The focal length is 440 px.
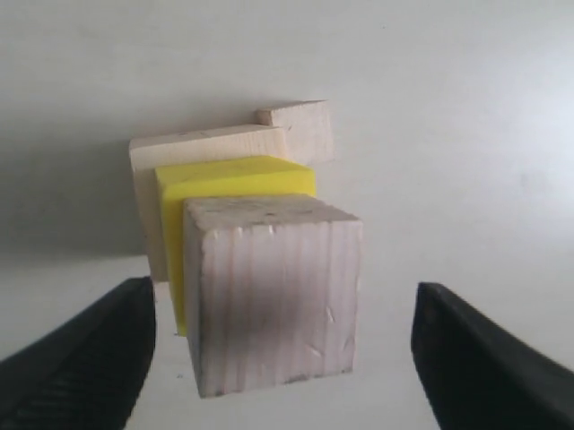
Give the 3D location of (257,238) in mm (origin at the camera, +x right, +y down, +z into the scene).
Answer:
(-8, 12, 121)

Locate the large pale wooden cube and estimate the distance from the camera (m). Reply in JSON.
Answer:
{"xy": [207, 148], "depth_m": 0.222}

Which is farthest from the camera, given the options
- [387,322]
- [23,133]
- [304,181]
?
[387,322]

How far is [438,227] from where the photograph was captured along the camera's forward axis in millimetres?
374

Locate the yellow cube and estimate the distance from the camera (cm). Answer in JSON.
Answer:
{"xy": [234, 179], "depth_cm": 16.9}

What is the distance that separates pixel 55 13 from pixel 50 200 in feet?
0.361

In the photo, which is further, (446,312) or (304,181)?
(304,181)

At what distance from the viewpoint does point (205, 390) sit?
12.5 cm

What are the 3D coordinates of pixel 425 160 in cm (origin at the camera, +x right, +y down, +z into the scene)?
(11.3, -2.7, 35.8)

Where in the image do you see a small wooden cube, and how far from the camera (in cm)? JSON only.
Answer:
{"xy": [273, 290], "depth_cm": 12.6}

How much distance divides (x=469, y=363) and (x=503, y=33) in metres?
0.342

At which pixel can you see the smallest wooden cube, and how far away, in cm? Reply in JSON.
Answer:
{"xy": [300, 125], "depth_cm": 27.8}

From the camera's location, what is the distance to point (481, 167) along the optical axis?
376mm

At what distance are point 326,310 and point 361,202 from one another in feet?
0.725

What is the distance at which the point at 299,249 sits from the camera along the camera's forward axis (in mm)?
126

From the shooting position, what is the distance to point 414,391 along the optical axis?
1.308 ft

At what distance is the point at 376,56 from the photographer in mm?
327

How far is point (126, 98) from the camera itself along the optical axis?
0.278 metres

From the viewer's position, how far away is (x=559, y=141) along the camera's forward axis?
39.7 cm

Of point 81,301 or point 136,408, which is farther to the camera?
point 136,408

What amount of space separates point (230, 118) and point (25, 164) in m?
0.128
